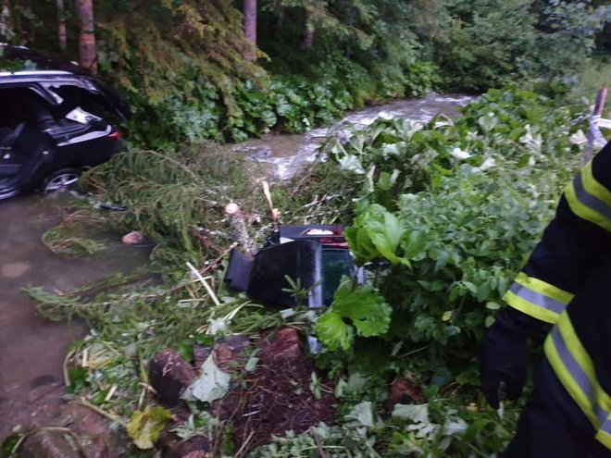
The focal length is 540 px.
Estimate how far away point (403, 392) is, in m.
2.655
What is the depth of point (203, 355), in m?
3.209
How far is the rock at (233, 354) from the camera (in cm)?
317.6
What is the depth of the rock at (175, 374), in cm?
307.2
